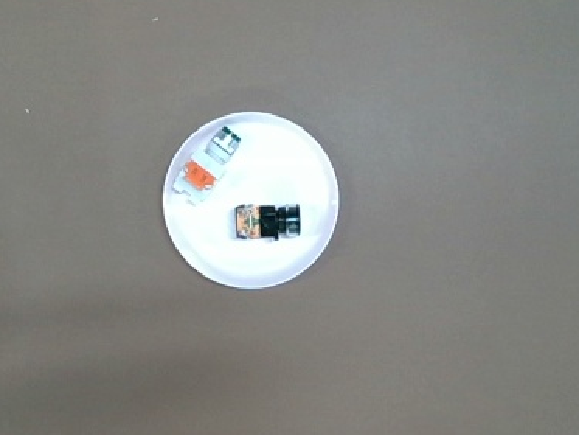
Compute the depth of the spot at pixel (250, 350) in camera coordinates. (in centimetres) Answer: 64.9 cm or so.
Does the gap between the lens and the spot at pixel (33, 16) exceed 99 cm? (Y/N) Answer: N
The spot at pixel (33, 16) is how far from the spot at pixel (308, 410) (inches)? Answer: Around 20.3 in, point to point.
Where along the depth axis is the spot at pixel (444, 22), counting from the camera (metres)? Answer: Approximately 0.651 m.
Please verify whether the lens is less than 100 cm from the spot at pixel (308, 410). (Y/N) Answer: Y
